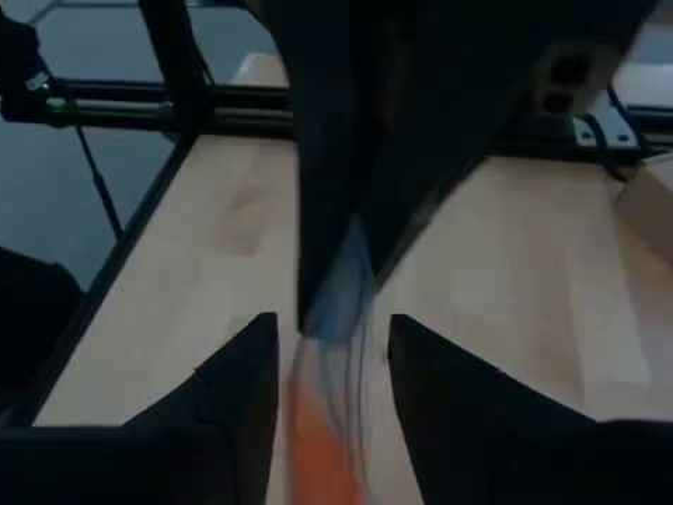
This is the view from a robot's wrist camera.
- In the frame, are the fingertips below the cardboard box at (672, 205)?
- yes
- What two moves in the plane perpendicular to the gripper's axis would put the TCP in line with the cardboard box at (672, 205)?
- right by 28.2cm, then down by 3.0cm
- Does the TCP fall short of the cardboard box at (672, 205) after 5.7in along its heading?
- yes
